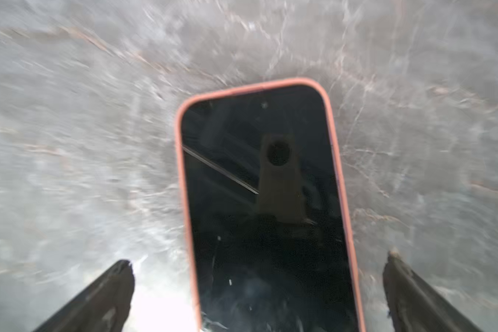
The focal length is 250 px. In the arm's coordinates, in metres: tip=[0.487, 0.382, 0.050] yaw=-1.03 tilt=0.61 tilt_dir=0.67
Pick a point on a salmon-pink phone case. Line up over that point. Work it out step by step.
Salmon-pink phone case: at (194, 286)
Spot straight below the gripper: (258, 256)
Offset right in the picture ≈ -0.030 m
Offset up in the picture ≈ -0.015 m
Picture right, in the arm's axes = (cos(yaw), sin(yaw)) = (cos(-1.03), sin(-1.03)) = (0.515, -0.857)
Picture up, in the arm's axes = (-sin(yaw), cos(yaw)) = (0.857, 0.515)
Move = offset right * picture right + offset up * picture up = -0.030 * (0.515, -0.857) + (-0.015) * (0.857, 0.515) = (-0.028, 0.018) m
New position = tip + move = (0.487, 0.382) + (-0.028, 0.018) = (0.459, 0.400) m
Length of the move = sqrt((-0.028)^2 + 0.018^2) = 0.033 m
Lined up before moving (within 0.02 m)? 0.033 >= 0.02, so no
